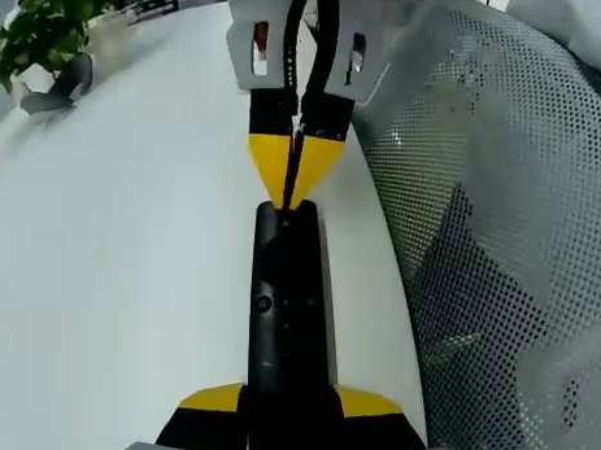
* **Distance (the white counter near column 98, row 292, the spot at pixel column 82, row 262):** 3.6 cm
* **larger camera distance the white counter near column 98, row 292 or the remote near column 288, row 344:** the white counter
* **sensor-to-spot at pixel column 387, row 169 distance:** 22.0 cm
